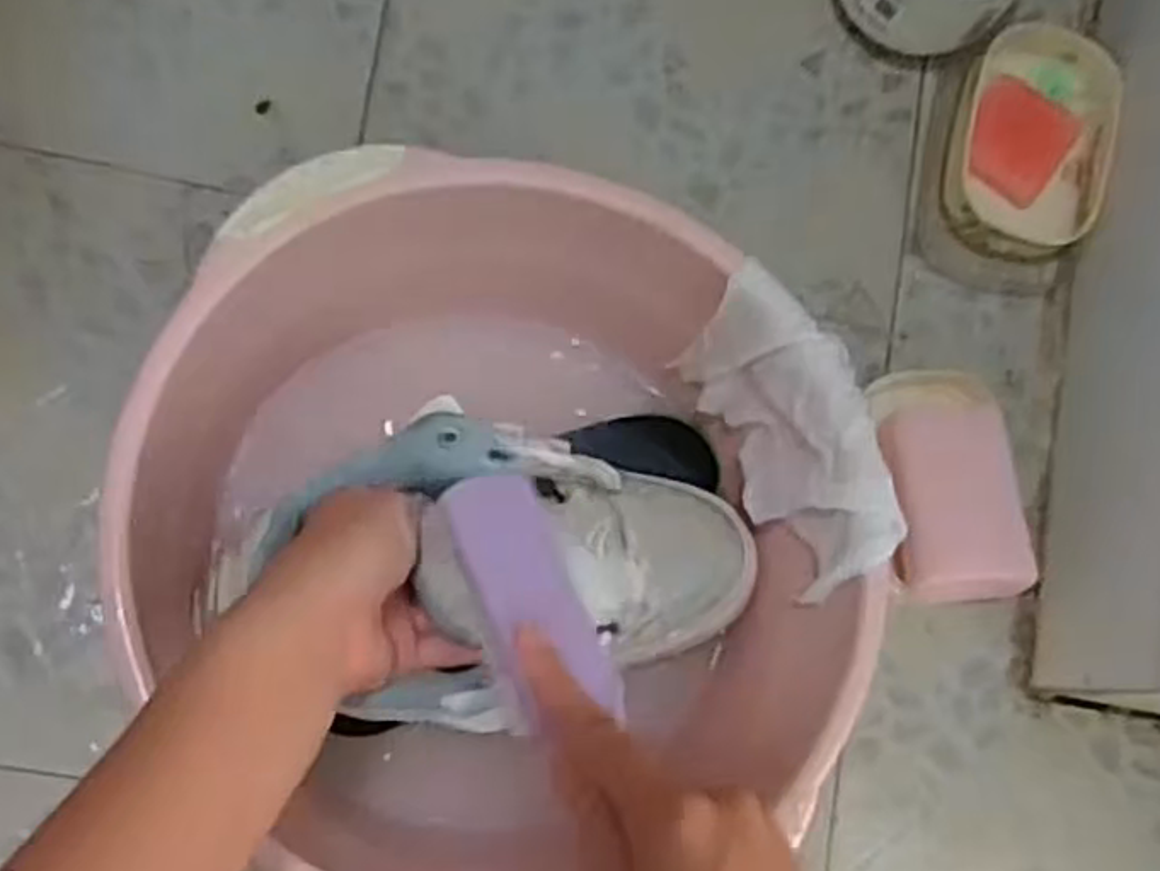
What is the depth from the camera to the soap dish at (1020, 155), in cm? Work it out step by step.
Edges: (1057, 24), (1008, 258)
Actual size across the line of sight ≈ 13.4 cm
Apparent size = √((1057 − 1008)² + (258 − 24)²) = 239 px
Focal length ≈ 1110 px
Depth = focal length × actual size / apparent size = 1110 × 13.4 / 239 = 62.2 cm
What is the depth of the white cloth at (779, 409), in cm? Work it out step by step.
Edges: (729, 277), (871, 576)
Actual size across the line of sight ≈ 14.5 cm
Apparent size = √((871 − 729)² + (576 − 277)²) = 331 px
Depth = focal length × actual size / apparent size = 1110 × 14.5 / 331 = 48.6 cm
